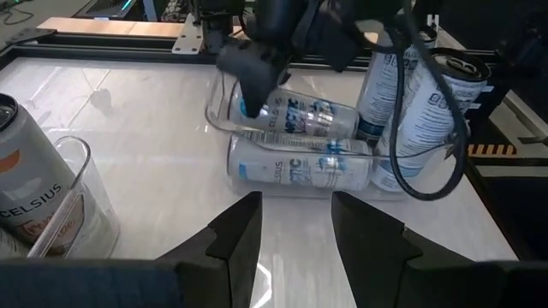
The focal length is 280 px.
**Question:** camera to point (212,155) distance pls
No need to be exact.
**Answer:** 15 inches.

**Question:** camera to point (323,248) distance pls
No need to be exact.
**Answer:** 11 inches.

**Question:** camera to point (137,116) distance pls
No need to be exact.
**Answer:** 16 inches.

